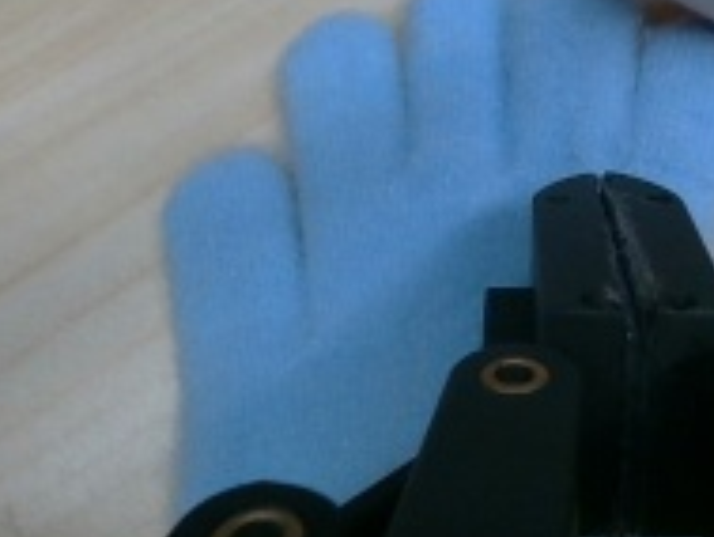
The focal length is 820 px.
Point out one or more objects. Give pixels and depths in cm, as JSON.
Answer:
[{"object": "blue knit glove", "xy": [451, 209], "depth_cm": 10.5}]

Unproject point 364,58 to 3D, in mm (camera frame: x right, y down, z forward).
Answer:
(1, -32, 124)

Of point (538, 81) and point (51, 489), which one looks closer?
point (538, 81)

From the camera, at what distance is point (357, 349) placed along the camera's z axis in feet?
0.333

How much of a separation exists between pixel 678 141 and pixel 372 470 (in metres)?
0.054

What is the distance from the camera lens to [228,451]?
0.118 m

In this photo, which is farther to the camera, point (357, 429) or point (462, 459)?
point (357, 429)

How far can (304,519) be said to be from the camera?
62 millimetres

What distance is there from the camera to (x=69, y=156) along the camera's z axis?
0.146 meters

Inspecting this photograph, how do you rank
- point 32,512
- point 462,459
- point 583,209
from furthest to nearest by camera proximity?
point 32,512 → point 583,209 → point 462,459

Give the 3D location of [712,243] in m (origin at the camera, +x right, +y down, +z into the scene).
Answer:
(0.049, -0.003, 0.108)

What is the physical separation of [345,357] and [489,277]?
0.020 metres

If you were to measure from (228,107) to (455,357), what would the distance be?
0.214 feet

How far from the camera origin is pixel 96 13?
15.4 cm

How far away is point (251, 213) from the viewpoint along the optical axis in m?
0.124

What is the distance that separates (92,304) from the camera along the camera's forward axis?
137mm

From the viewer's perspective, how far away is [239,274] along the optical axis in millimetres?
129

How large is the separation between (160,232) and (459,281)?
5.7 centimetres
